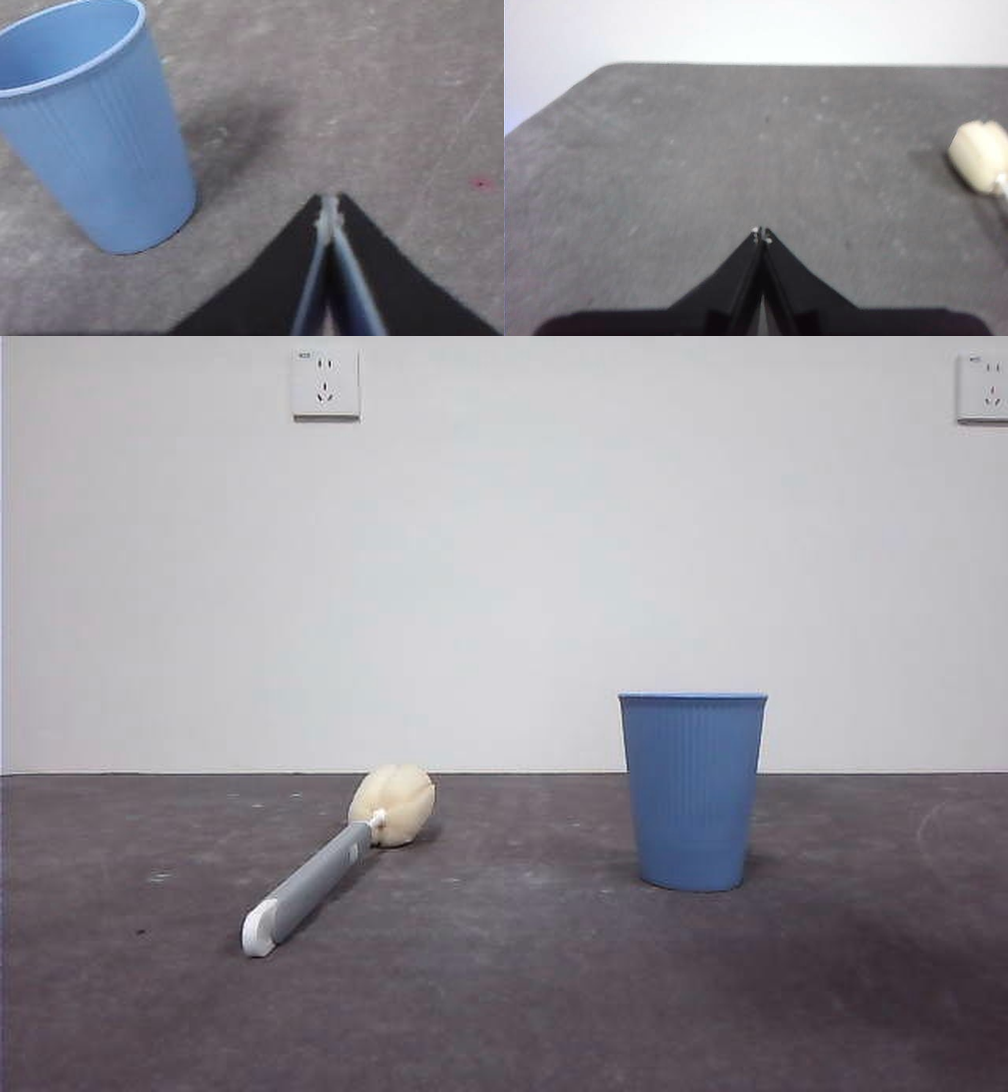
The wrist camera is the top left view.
[request] Could you tell me how long the cup seen at (x=86, y=120) is in the real world? Report lengths in mm. Leave out the unit.
[reply] 122
